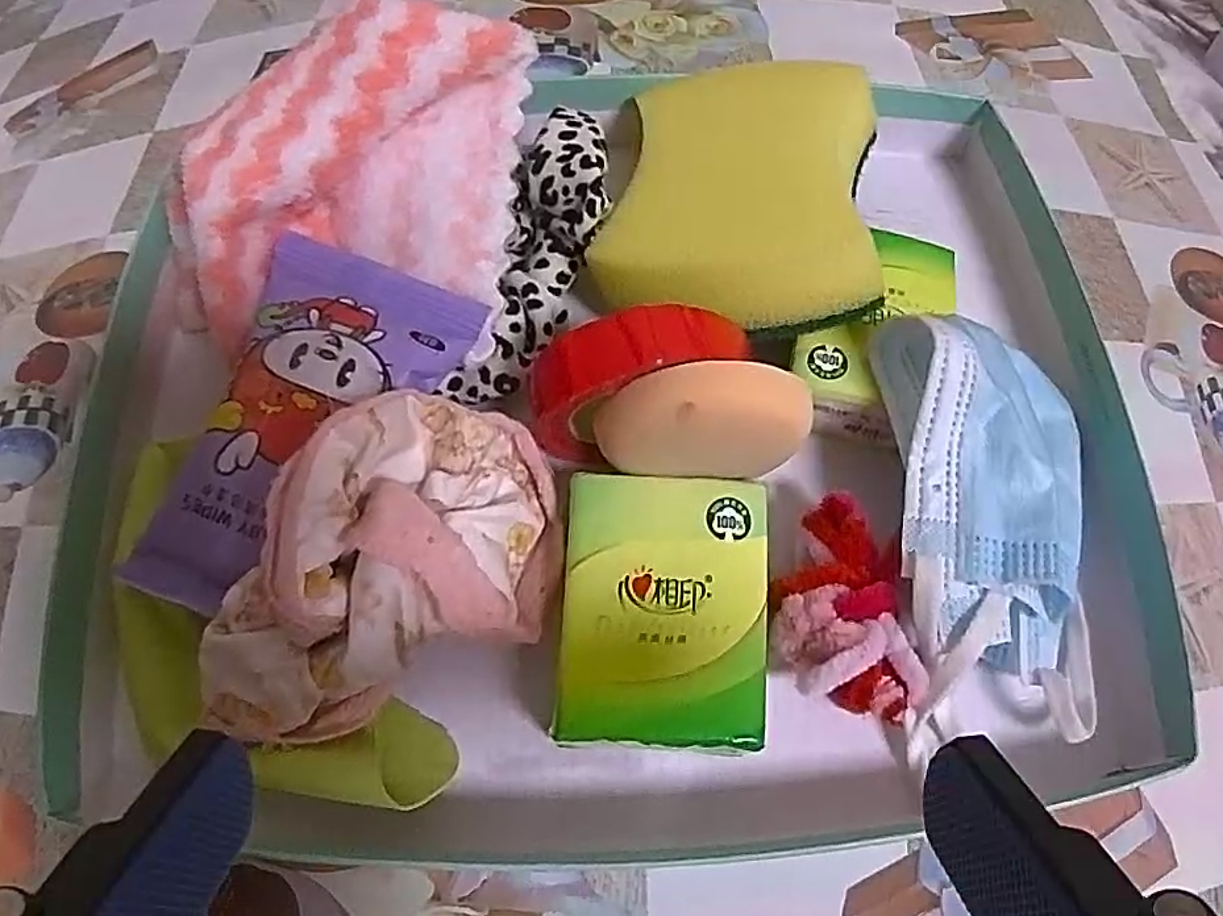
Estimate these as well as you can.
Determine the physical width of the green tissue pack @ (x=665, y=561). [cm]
4.6 cm

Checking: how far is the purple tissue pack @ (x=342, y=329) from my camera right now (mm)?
193 mm

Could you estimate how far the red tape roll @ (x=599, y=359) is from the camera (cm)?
17.6 cm

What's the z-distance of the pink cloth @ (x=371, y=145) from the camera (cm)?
19.6 cm

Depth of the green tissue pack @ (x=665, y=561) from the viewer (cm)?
18.5 cm

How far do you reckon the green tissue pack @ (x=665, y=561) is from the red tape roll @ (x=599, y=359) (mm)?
48 mm

